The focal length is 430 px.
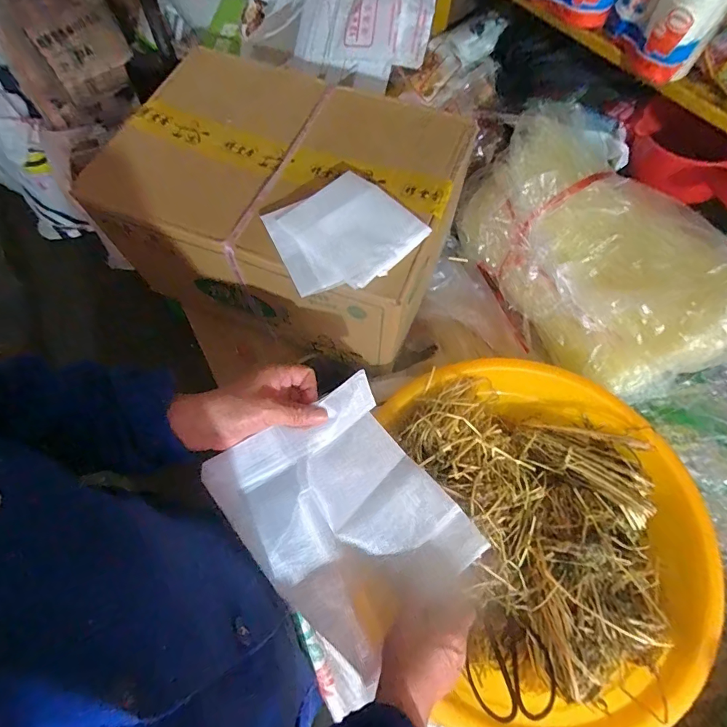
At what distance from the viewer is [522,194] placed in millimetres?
622

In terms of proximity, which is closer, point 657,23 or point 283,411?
point 283,411

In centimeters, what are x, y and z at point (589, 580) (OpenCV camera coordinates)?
(24.7, 23.8, 46.7)

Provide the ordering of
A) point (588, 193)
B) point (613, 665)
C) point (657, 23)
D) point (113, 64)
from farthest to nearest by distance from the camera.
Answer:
point (113, 64), point (588, 193), point (657, 23), point (613, 665)

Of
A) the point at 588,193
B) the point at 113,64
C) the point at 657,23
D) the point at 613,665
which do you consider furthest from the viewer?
the point at 113,64

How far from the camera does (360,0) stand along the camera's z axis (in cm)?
72.0

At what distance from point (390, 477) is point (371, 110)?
485 mm

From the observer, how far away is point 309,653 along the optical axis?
0.547 m

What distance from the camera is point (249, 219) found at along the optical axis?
20.40 inches

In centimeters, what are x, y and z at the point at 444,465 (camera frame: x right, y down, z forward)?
(10.1, 12.7, 53.1)

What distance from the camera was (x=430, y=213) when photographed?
1.681 ft

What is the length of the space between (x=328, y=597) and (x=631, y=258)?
566mm

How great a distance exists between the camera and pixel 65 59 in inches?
47.50

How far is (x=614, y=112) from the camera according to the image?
668mm

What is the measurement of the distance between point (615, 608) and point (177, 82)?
33.58 inches

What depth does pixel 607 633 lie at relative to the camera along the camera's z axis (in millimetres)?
437

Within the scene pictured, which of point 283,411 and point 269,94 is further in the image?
point 269,94

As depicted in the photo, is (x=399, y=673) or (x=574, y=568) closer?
(x=399, y=673)

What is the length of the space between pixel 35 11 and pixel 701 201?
1595 mm

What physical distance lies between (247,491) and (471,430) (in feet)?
0.957

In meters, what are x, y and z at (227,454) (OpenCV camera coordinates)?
(-0.130, 0.087, 0.410)

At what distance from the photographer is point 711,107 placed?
53.4 centimetres

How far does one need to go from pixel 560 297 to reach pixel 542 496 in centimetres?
29.0
